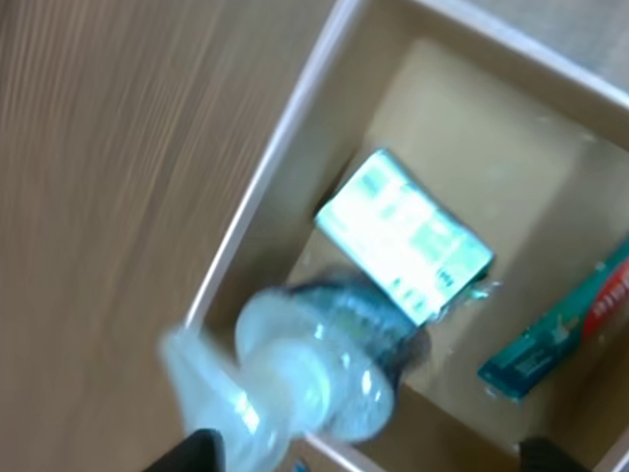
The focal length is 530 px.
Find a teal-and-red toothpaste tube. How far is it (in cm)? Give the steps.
Location: (515, 369)
Endpoints: (585, 278), (615, 310)
Size in pixels = √((615 - 585)² + (310 - 278)²) = 44 px
True size ≈ 2.3 cm
Depth = focal length · true size / size in pixels = 530 · 2.3 / 44 = 27.7 cm
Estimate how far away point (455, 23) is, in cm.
20.4
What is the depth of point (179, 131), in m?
0.353
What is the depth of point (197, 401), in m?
0.173
